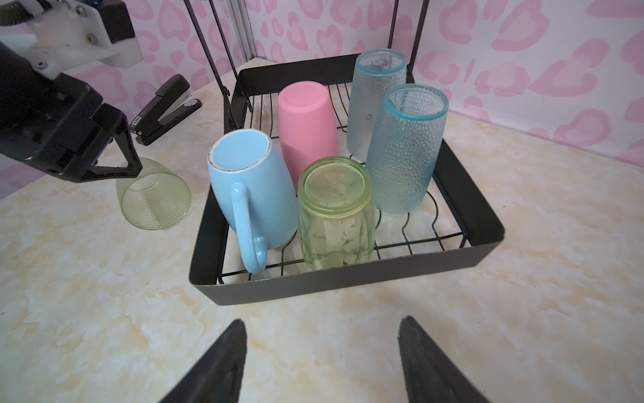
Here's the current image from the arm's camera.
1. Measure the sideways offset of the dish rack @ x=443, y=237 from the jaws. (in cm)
right: 14.3
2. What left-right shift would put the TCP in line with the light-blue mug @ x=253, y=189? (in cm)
left: 5.6
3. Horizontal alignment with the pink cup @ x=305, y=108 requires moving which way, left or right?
left
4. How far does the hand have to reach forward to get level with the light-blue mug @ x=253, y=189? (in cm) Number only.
11.9
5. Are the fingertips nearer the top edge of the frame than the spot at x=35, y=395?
yep
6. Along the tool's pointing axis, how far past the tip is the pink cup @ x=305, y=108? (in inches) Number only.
7.5
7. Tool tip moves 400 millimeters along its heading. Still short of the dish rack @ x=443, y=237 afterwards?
nope
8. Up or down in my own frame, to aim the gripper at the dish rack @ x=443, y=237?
down
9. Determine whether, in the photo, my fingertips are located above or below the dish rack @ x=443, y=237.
below
